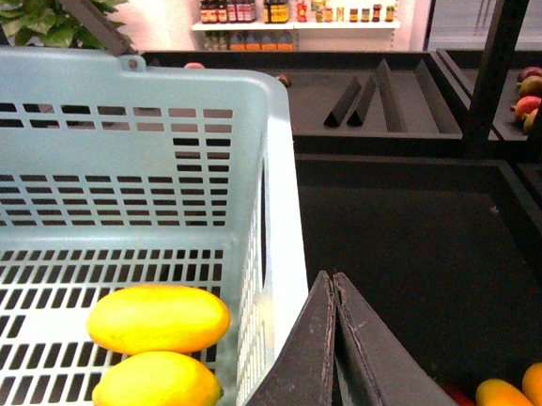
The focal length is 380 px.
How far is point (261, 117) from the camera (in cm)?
31.2
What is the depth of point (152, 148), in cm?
33.7
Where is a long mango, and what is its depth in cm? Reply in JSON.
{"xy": [158, 319], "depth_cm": 30.0}
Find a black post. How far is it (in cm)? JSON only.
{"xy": [493, 56], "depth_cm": 68.4}
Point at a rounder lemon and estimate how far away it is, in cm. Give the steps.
Position in the image: (155, 389)
Edges: (95, 387), (221, 387)
Size in the image = 221 − 95 = 126 px
True size ≈ 9.0 cm
Distance from the camera = focal length × true size ÷ size in the image = 380 × 9.0 ÷ 126 = 27.1 cm
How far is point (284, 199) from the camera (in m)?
0.210
